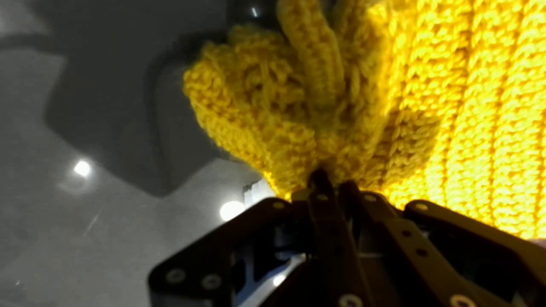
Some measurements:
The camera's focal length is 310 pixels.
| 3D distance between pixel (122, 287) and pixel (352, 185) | 18.4 cm |
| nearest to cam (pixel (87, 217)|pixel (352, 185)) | pixel (352, 185) |
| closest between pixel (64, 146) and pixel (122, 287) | pixel (64, 146) |
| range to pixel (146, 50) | 14.8 cm |
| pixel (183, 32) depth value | 14.5 cm |
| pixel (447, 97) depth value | 15.9 cm |
